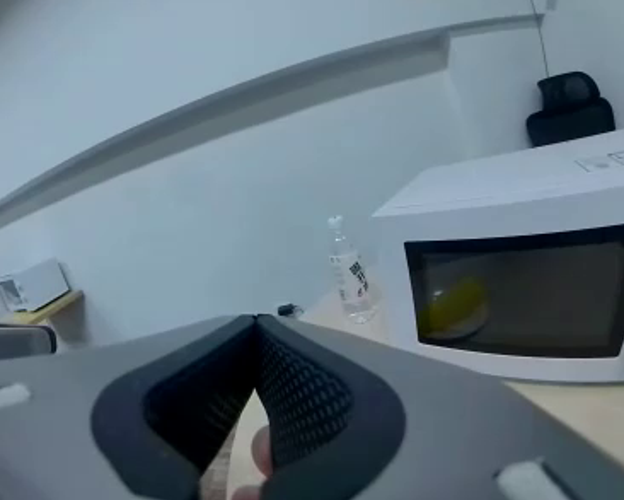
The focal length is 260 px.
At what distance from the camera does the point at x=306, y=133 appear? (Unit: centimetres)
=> 108.4cm
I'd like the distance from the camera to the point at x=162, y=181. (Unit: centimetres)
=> 111.3cm
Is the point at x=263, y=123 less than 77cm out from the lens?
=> no
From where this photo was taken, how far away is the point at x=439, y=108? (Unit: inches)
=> 42.4in
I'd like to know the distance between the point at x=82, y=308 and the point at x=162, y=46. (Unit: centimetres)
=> 171.2cm
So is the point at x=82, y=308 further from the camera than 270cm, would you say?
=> no
